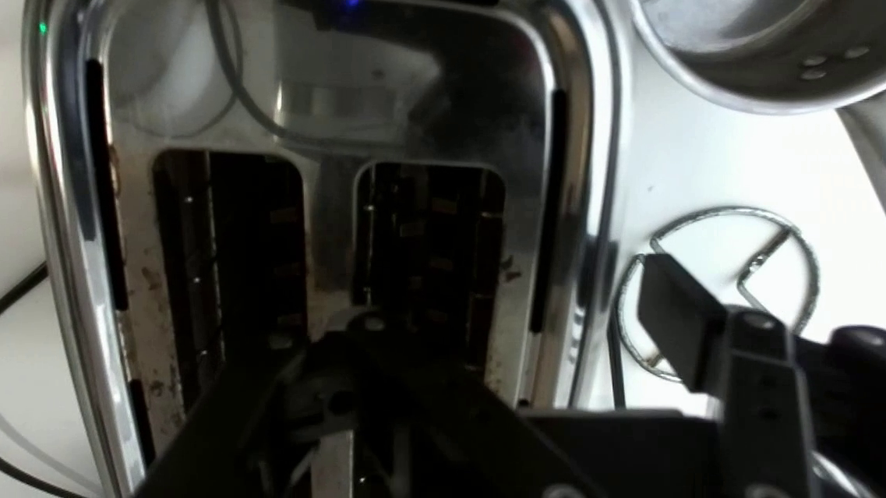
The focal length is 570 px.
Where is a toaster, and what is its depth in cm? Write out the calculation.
Location: (329, 107)
Opposite edges: (42, 216), (618, 216)
Span in the image = 618 - 42 = 576 px
True span: about 14.0 cm
Depth = focal length * true span / span in the image = 570 * 14.0 / 576 = 13.9 cm
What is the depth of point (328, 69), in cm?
12.8
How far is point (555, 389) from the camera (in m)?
0.16
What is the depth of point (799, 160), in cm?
32.9
